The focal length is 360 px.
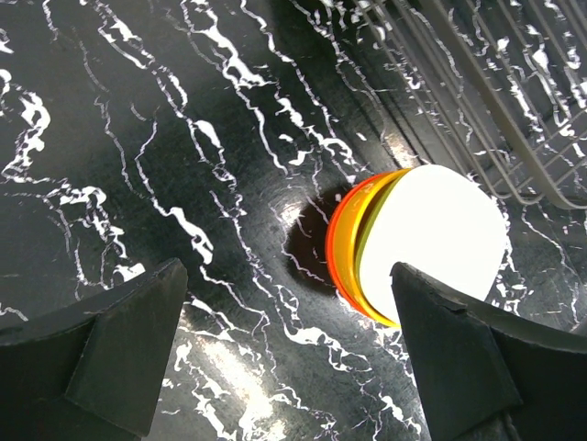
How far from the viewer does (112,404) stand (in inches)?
3.44

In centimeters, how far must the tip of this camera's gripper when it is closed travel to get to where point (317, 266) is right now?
16.3

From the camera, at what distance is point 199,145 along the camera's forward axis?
28.9 centimetres

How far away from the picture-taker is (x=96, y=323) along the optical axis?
0.263ft

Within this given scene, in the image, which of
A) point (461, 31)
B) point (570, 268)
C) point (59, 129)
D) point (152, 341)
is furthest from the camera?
point (570, 268)

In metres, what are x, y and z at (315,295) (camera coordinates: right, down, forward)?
(0.018, 0.062, 0.309)

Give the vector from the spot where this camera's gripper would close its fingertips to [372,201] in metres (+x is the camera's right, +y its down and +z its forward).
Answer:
(0.051, -0.033, 0.076)

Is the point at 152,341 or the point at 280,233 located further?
the point at 280,233

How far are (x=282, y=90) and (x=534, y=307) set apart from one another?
1.075 ft

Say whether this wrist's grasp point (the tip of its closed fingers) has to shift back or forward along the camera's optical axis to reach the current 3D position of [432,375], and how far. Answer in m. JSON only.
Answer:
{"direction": "back", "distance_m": 0.041}

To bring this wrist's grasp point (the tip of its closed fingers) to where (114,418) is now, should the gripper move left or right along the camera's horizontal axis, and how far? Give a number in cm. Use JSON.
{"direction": "left", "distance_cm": 4.3}

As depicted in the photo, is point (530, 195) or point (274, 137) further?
point (530, 195)

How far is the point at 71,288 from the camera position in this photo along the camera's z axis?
26.6 cm

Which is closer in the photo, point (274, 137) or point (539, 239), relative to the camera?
point (274, 137)

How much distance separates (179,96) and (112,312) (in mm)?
239

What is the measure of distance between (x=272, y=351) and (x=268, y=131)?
7.26 inches

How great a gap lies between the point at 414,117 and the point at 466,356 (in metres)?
0.29

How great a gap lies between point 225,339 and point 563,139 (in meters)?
0.40

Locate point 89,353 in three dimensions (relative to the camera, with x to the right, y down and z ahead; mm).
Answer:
(-44, 28, 77)

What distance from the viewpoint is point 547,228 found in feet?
1.20

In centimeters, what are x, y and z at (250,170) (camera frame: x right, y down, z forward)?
(-3.7, -4.4, 29.8)

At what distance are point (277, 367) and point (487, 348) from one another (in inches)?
9.69

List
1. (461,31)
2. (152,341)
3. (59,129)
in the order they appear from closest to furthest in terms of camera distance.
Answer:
(152,341) < (59,129) < (461,31)

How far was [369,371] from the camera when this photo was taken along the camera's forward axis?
319 mm

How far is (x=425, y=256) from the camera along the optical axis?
22.5 cm

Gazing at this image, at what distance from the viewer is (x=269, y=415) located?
298 millimetres

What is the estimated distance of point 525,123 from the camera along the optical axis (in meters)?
0.36
